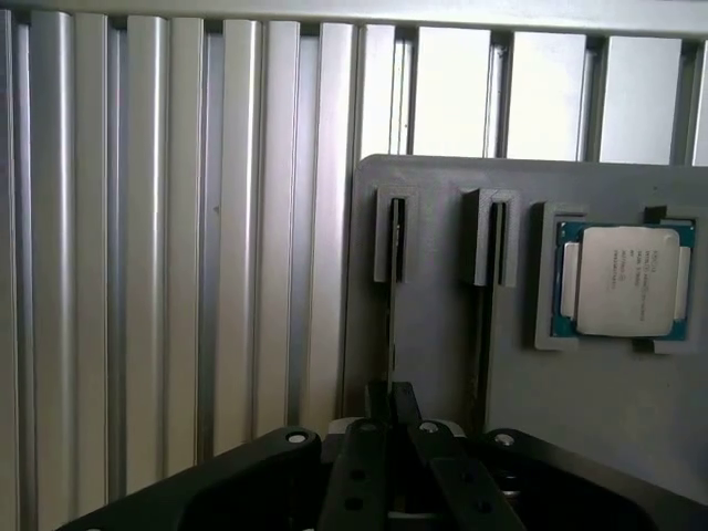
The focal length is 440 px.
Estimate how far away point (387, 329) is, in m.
0.181
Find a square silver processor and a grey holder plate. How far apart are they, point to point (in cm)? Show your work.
Square silver processor: at (627, 266), depth ≈ 16.4 cm
Grey holder plate: at (617, 403), depth ≈ 18.2 cm
Offset across the image ≈ 5.8 cm
Depth offset = 18.2 − 16.4 = 1.8 cm
Total distance = √(offset across the image² + depth offset²) = √(5.8² + 1.8²) = 6.1 cm
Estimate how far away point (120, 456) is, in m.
0.194
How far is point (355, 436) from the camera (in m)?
0.105
